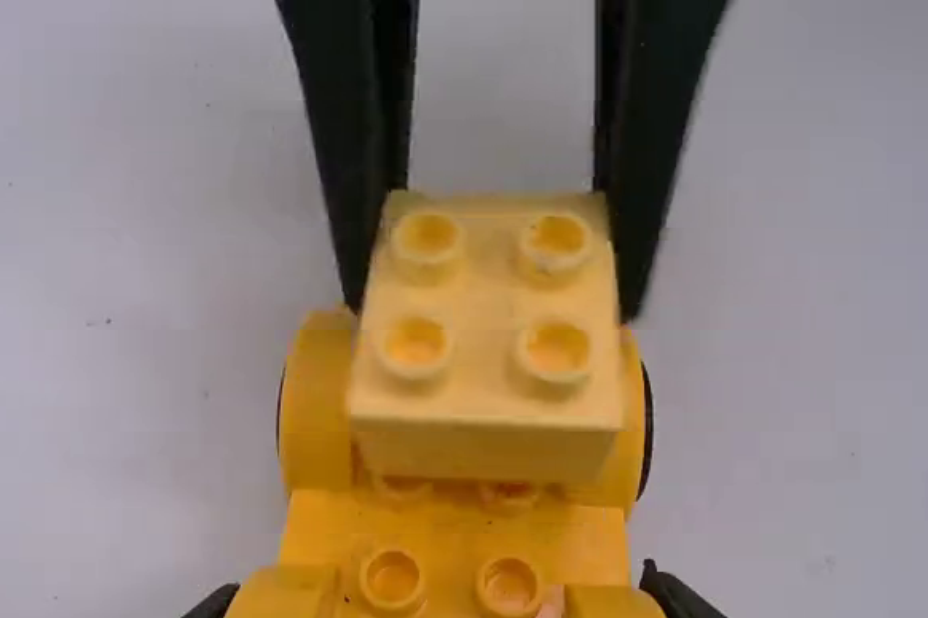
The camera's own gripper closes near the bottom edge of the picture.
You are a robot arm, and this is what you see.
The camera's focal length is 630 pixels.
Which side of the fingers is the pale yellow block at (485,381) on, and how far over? 0.5 cm to the right
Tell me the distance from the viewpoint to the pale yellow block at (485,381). 7.4 cm
